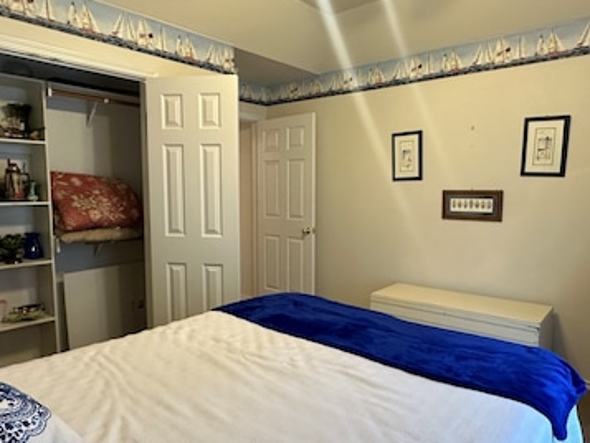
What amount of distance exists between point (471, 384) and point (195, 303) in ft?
7.30

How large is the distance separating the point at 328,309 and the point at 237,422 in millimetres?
1090

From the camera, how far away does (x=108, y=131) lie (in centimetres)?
366

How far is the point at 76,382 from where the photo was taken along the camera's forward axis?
4.98 feet

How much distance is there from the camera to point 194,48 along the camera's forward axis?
3317 mm

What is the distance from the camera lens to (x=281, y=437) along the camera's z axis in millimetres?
1184

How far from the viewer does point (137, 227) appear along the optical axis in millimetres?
3617

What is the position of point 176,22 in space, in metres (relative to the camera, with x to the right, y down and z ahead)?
(-0.82, -1.40, 3.11)

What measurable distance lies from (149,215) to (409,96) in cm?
232

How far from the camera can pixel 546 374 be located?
1478 millimetres

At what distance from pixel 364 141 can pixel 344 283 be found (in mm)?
1383

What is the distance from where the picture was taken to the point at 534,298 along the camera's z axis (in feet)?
10.0

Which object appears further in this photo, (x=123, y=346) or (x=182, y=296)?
(x=182, y=296)

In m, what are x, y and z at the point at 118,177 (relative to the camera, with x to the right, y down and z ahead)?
(-1.47, -0.36, 3.70)

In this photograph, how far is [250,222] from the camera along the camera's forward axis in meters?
4.84

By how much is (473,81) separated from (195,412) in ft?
10.1

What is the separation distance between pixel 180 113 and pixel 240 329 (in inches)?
68.5

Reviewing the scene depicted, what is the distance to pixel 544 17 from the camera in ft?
9.26

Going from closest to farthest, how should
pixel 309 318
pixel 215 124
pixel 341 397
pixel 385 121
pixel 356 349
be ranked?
pixel 341 397
pixel 356 349
pixel 309 318
pixel 215 124
pixel 385 121

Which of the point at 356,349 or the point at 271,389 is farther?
the point at 356,349

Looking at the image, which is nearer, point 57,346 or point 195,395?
point 195,395

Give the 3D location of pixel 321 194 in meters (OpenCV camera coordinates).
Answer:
(0.28, -0.27, 4.30)

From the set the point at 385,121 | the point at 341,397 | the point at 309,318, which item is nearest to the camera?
the point at 341,397
